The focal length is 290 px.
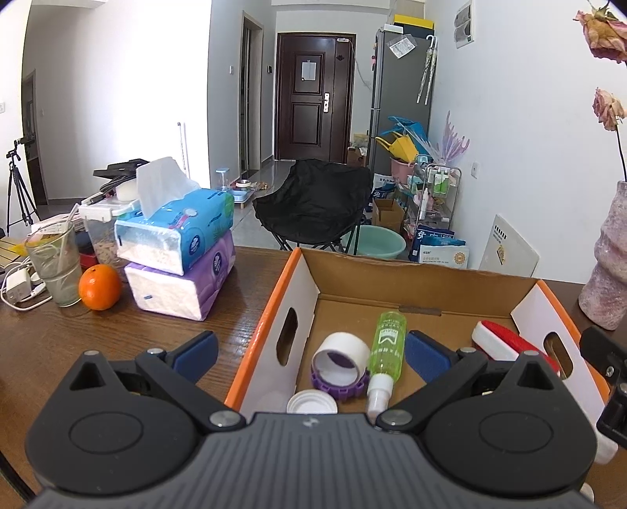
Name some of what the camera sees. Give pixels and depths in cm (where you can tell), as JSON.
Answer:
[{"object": "glass", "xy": [53, 266]}, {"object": "white cap", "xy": [312, 403], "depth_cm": 22.0}, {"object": "open cardboard box", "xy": [419, 280], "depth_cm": 33.4}, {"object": "red-and-white brush", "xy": [506, 343], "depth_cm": 23.7}, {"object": "green spray bottle", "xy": [387, 345], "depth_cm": 26.2}, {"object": "white tape roll", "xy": [342, 354]}]

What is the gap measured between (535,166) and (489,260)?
525 mm

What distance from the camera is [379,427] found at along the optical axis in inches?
2.25

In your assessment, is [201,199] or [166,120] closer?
[201,199]

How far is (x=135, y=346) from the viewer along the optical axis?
0.274m

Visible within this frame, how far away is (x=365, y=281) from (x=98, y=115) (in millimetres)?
3323

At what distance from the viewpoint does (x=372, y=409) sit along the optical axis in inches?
8.26

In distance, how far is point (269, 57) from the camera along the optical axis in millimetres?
3421

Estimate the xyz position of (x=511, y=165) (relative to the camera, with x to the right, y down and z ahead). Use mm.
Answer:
(917, -444, 1074)

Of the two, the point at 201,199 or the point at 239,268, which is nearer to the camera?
the point at 201,199

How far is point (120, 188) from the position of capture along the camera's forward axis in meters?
0.324

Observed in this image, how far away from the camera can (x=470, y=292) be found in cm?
32.9

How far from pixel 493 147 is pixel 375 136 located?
1458 mm

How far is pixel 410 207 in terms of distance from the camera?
6.494 feet

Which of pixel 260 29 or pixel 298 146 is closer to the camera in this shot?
pixel 260 29

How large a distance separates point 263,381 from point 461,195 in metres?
1.839

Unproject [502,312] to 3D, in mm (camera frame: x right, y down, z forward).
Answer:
(260, 70, 336)

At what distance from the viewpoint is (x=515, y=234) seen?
1029 millimetres
